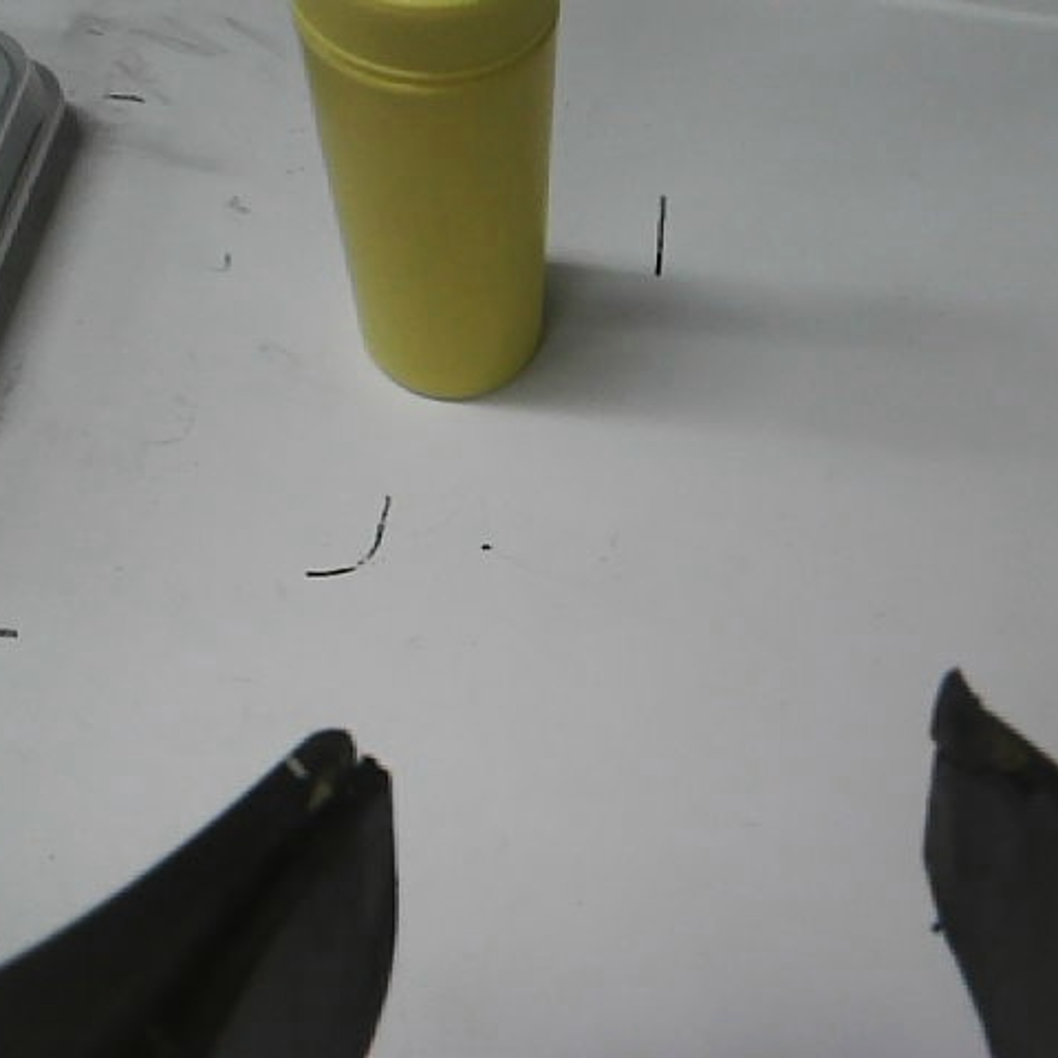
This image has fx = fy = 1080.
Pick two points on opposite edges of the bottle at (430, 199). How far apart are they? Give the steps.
Real span: about 5.9 cm
Endpoints: (333, 199), (545, 199)
Apparent span = 545 - 333 = 212 px
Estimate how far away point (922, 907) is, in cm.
32.1
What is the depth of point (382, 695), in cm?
33.1
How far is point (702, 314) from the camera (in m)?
0.405
